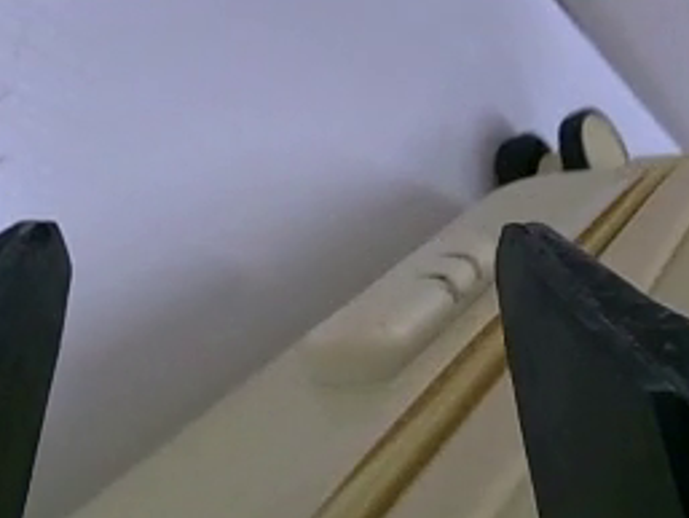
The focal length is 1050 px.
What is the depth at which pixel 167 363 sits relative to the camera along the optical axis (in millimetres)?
318

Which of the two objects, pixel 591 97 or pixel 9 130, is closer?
pixel 9 130

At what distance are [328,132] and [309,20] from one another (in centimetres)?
4.3

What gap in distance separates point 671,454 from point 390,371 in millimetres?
191

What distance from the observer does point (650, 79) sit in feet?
2.43

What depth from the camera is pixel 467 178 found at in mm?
472

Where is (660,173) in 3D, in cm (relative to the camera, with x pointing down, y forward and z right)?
(-3.3, 39.1, 11.8)

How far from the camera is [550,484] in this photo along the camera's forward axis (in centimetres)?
12.1

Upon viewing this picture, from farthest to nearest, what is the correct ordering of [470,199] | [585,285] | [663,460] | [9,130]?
[470,199] → [9,130] → [585,285] → [663,460]

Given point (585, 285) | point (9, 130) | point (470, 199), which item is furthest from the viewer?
point (470, 199)

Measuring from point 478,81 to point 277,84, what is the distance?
0.512 ft

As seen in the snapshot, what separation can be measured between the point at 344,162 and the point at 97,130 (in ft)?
0.38

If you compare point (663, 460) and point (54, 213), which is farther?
point (54, 213)

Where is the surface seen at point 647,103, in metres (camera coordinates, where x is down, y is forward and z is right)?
(-0.116, 0.768, 0.224)

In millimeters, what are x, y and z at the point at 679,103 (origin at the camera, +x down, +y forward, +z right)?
(-116, 766, 247)

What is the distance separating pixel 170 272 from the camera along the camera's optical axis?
0.32 meters

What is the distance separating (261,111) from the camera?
14.01 inches

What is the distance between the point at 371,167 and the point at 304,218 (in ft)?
0.15

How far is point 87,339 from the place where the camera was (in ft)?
0.96

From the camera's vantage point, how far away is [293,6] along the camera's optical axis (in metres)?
0.38

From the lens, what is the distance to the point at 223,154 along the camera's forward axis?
1.117ft

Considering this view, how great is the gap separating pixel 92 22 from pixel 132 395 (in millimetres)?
110

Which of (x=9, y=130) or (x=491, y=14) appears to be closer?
(x=9, y=130)
